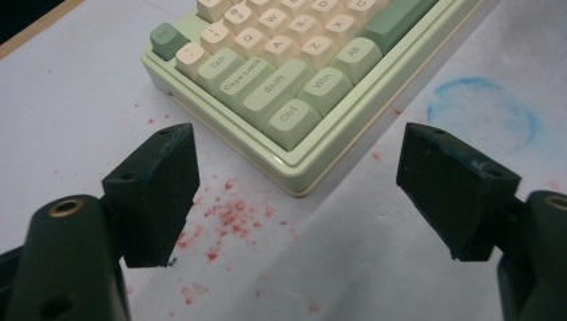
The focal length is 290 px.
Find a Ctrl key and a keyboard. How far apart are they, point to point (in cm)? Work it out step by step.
Ctrl key: at (294, 121), depth ≈ 12.8 cm
Keyboard: at (286, 70), depth ≈ 14.3 cm
Gap in the image plane ≈ 2.8 cm
Depth gap = 14.3 − 12.8 = 1.5 cm
Total distance = √(gap in the image plane² + depth gap²) = √(2.8² + 1.5²) = 3.2 cm
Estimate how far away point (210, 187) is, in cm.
15.5
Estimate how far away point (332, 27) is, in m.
0.151
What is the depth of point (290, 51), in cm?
15.2
